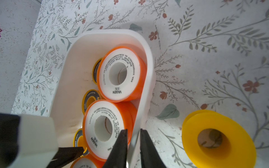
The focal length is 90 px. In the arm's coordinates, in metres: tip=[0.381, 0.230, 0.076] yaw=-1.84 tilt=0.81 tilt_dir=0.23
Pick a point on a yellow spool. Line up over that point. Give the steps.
Yellow spool: pixel (218, 139)
Where the gripper would land: (133, 135)
Offset right in the image: about 0.082 m
Offset up in the image: about -0.010 m
Image right, in the arm's axes = (cos(yaw), sin(yaw)) = (cos(-1.84), sin(-1.84)) = (-0.266, -0.964)
Image up, in the arm's axes = (-sin(yaw), cos(yaw)) = (0.964, -0.266)
Move = offset right * image right + offset up * image up = 0.082 * (-0.266, -0.964) + (-0.010) * (0.964, -0.266) = (-0.031, -0.076) m
Target = tip + move = (0.381, 0.230) + (-0.031, -0.076) = (0.350, 0.154) m
Length of the move = sqrt((-0.031)^2 + (-0.076)^2) = 0.082 m
Lined up already (within 0.02 m)? 0.082 >= 0.02, so no
